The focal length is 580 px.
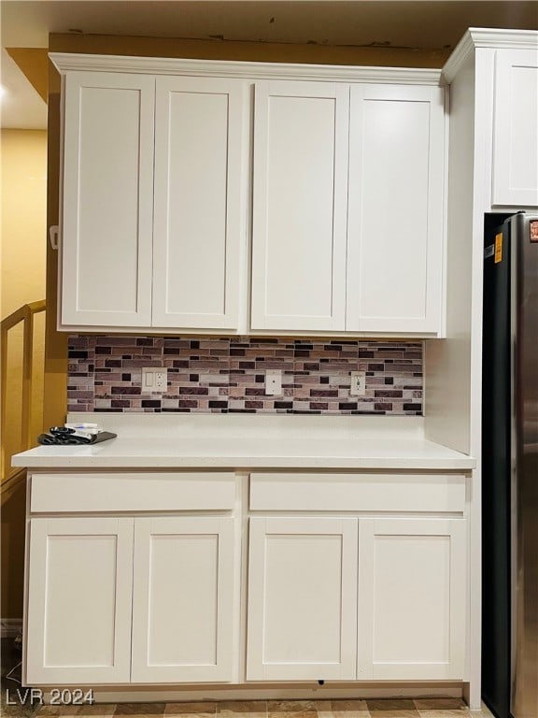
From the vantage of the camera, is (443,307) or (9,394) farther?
(9,394)

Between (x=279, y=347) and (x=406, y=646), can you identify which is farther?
(x=279, y=347)

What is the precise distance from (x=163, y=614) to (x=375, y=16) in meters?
2.58

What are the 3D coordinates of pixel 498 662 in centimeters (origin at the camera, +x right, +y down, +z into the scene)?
(83, 110, 211)

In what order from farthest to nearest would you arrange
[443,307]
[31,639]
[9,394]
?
[9,394]
[443,307]
[31,639]

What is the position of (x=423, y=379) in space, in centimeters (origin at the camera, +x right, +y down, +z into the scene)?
(73, 9, 273)

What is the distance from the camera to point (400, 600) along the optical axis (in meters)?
2.11

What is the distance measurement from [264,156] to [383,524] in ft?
4.97

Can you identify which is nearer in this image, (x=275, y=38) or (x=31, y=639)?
(x=31, y=639)

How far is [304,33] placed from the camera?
2.65 m

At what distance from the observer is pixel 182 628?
6.81 feet

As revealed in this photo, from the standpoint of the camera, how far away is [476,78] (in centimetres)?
216

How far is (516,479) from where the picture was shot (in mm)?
2012

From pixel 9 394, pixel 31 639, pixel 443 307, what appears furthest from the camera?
pixel 9 394

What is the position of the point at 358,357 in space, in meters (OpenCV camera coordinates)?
(0.42, -0.01, 2.74)

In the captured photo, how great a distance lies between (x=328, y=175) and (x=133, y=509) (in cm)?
152

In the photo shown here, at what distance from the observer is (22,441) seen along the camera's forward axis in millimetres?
3039

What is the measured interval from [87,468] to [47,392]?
728 millimetres

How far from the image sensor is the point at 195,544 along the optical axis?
2.09 m

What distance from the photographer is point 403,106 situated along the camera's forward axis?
7.88ft

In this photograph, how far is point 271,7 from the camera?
2471 millimetres

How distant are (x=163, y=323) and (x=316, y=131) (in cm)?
101

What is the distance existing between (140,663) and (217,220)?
1.69m
